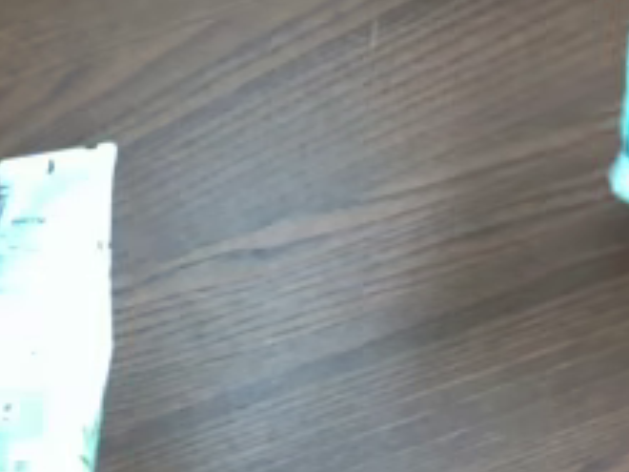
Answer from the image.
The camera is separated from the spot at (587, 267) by 51 cm.
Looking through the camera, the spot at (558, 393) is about 49 cm away.
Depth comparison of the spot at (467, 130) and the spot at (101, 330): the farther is the spot at (467, 130).
